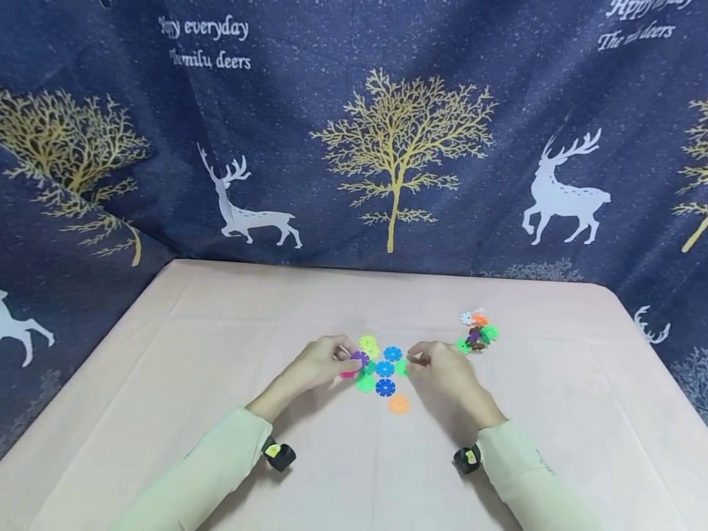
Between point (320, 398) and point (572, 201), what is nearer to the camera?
point (320, 398)

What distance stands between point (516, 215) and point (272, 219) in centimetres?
48.4

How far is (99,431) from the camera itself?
502mm

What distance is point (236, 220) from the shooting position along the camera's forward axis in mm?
668

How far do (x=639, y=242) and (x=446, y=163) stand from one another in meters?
0.453

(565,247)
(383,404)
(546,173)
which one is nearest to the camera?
(383,404)

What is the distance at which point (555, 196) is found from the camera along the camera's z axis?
0.627 metres

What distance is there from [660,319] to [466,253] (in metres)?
0.442

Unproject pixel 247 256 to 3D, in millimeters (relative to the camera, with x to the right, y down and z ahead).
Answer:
(-237, -22, 792)

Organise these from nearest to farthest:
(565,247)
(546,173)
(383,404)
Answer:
(383,404) → (546,173) → (565,247)

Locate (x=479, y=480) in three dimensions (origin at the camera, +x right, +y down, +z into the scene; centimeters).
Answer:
(16.6, 31.8, 44.8)

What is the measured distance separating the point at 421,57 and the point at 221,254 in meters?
0.596

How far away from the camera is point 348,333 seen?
25.66 inches

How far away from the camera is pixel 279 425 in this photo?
1.686ft

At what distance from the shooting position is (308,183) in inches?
23.84

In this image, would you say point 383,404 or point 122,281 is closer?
point 383,404

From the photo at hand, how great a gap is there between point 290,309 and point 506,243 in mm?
474

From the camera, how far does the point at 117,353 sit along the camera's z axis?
61.7 cm

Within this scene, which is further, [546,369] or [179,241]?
[179,241]

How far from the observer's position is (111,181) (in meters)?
0.603

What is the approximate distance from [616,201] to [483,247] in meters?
0.255

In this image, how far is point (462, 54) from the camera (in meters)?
0.475

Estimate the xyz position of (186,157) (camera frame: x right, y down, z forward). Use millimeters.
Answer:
(-303, -218, 652)
